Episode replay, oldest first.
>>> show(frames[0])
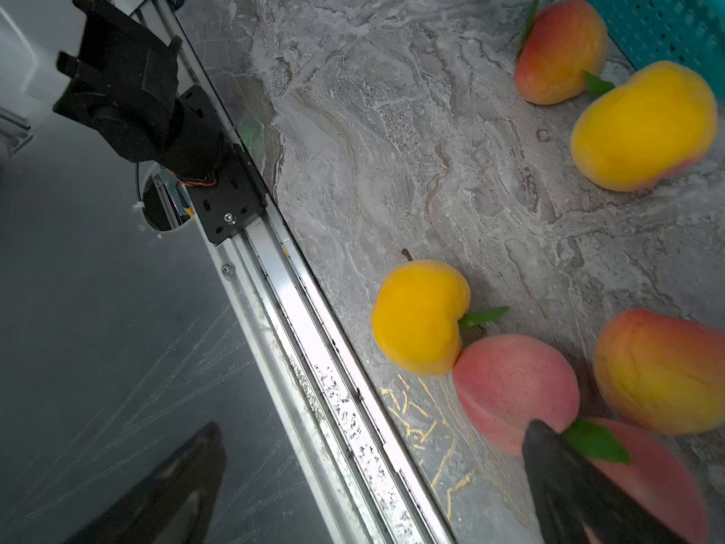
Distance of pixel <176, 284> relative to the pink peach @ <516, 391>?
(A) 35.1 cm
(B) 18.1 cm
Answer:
A
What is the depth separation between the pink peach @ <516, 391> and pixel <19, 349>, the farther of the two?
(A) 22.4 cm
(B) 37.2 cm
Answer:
A
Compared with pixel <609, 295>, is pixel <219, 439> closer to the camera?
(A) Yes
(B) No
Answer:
A
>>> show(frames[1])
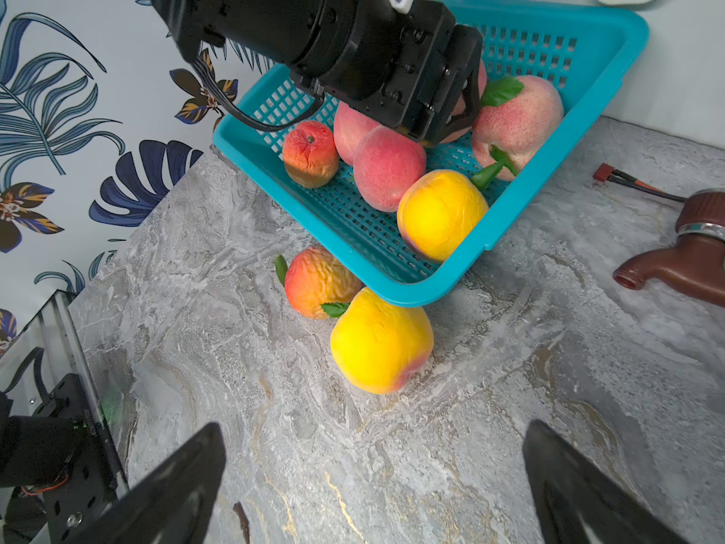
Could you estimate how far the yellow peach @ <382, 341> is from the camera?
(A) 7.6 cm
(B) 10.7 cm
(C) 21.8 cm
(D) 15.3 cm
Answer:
C
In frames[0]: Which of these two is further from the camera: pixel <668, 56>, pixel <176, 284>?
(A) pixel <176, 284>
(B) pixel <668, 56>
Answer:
A
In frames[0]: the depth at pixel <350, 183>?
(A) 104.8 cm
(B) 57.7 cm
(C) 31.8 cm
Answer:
C
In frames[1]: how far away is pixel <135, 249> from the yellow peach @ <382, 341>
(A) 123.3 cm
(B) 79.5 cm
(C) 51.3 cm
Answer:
C
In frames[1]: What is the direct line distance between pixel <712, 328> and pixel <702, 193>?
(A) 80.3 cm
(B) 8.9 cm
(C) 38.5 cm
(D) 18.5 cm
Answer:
B
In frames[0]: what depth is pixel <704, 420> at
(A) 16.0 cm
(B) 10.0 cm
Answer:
A
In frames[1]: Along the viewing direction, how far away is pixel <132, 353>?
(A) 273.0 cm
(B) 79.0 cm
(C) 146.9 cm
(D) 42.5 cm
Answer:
D
